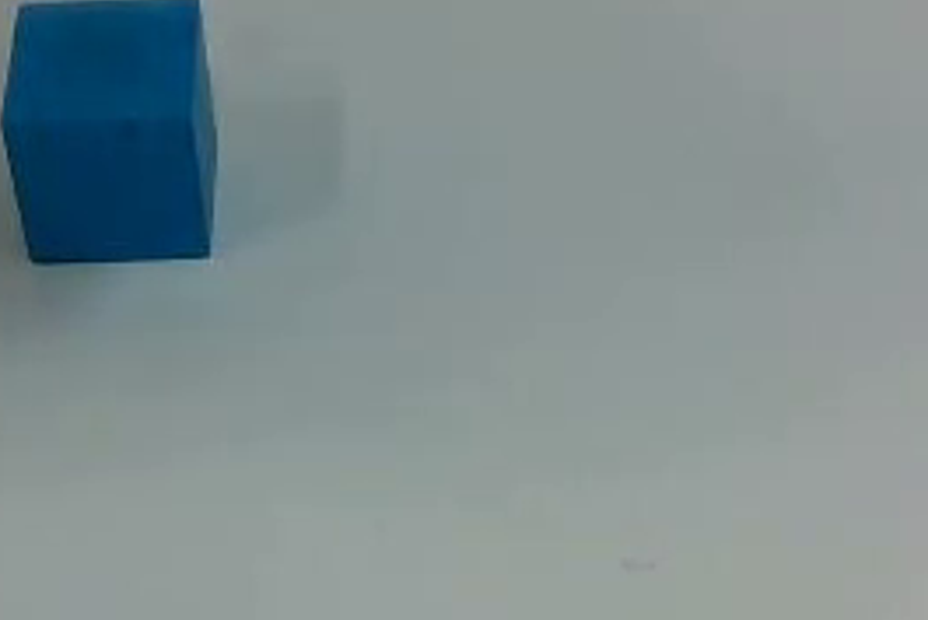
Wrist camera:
- Left or right: which direction should I push the blue cube near (110, 103) to close its gap with the photo's centre line?
- Right.
- Which half of the photo could be discarded by mistake without losing the blue cube near (110, 103), left or right?
- Right.
